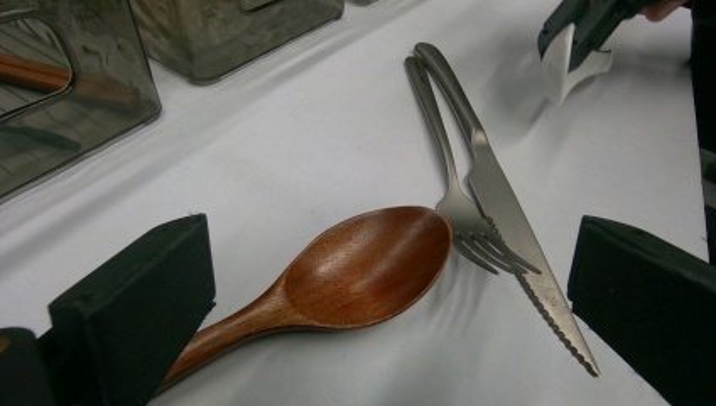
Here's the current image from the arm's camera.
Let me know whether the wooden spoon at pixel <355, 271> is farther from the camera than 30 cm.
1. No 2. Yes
1
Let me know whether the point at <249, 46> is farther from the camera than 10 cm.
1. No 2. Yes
2
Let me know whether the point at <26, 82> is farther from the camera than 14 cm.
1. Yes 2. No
1
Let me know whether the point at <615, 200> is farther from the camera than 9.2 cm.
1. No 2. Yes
2
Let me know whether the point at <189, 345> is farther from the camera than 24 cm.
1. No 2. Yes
1
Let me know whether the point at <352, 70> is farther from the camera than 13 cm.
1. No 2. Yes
2
